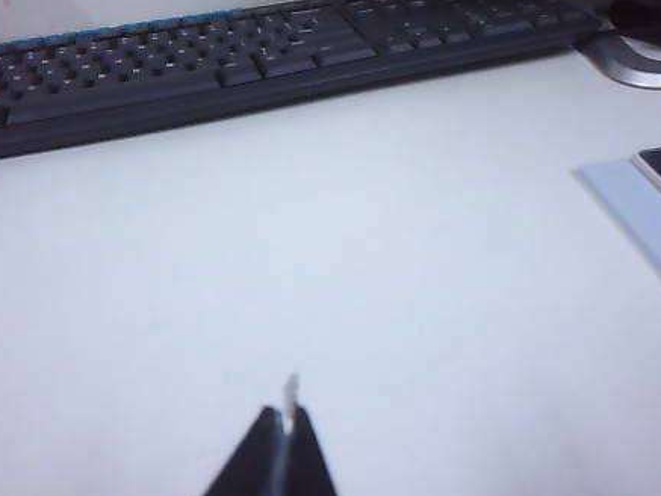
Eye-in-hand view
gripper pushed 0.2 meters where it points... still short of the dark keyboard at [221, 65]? yep
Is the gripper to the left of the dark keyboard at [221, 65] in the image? nope
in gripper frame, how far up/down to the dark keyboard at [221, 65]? down: 0.065 meters
